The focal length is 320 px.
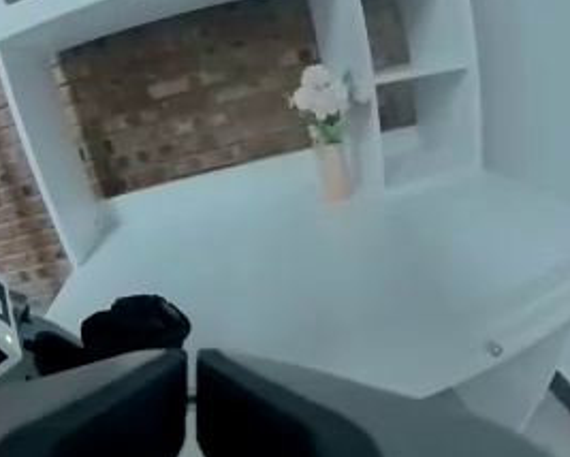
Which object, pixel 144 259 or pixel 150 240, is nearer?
pixel 144 259

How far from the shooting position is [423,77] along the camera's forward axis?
2.757 feet

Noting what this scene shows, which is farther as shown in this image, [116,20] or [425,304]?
[116,20]

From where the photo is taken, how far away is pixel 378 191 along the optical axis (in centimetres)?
73.8

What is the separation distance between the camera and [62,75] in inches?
26.81

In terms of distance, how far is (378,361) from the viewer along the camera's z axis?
1.344ft

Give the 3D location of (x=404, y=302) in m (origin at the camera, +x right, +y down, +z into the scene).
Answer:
(0.167, 0.101, 0.458)

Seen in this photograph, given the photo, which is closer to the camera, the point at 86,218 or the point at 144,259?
the point at 144,259

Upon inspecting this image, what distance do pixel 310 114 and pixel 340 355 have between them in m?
0.451

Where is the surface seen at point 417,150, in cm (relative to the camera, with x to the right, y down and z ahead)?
(38.9, -21.6, 93.8)

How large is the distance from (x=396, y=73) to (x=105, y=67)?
720mm

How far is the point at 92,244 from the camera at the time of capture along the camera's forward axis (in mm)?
704

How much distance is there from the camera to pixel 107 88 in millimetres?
736

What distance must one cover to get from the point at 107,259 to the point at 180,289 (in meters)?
0.239

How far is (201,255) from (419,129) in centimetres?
72.7

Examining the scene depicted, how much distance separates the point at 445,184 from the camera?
0.753 meters

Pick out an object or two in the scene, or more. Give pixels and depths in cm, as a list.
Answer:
- umbrella [135,327]: 24.9 cm

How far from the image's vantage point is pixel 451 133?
2.679ft
